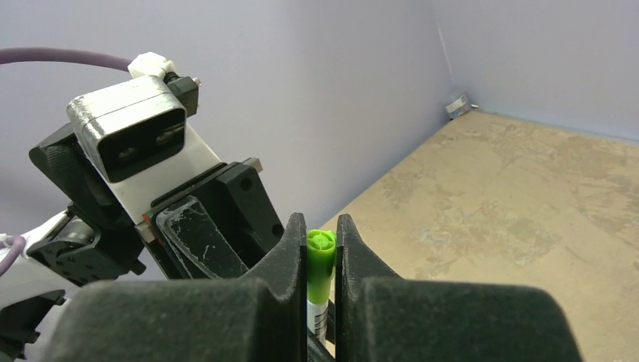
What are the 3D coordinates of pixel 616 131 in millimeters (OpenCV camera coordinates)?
(512, -95, 565)

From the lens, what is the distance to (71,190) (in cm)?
21.5

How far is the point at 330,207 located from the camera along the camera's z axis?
0.821 meters

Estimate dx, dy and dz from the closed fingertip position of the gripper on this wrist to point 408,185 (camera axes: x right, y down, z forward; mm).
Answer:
(189, -15, 583)

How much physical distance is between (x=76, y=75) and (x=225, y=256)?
54.6 cm

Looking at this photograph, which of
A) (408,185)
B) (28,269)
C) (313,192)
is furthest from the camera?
(313,192)

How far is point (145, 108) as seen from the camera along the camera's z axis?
0.140m

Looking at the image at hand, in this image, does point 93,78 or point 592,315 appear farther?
point 93,78

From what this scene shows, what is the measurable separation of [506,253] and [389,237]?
0.693 ft

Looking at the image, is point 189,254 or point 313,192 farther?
point 313,192

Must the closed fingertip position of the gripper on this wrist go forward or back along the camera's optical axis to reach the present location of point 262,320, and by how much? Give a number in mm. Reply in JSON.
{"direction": "back", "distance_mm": 111}

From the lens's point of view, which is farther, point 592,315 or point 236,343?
point 592,315

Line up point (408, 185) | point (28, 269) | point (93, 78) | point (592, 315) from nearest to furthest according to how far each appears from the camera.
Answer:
point (28, 269), point (592, 315), point (93, 78), point (408, 185)

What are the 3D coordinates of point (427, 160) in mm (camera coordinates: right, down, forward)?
(240, -59, 766)

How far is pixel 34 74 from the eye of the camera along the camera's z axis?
502 mm

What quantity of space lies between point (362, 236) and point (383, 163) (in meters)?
0.236

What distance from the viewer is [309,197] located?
2.579 feet

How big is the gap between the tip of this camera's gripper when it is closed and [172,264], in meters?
0.094

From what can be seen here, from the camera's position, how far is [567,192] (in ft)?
1.745

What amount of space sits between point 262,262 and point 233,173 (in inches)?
4.06

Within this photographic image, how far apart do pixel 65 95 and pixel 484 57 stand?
81.1 cm

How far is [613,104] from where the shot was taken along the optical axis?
543 mm

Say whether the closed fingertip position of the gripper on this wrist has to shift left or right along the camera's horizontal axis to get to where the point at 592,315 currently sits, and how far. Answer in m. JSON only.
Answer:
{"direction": "right", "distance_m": 0.332}

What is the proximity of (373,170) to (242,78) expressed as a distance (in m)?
0.389

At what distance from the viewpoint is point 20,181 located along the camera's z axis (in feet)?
1.785

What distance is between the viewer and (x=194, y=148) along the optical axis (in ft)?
0.601

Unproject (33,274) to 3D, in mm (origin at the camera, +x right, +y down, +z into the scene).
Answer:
(-252, 77, 277)
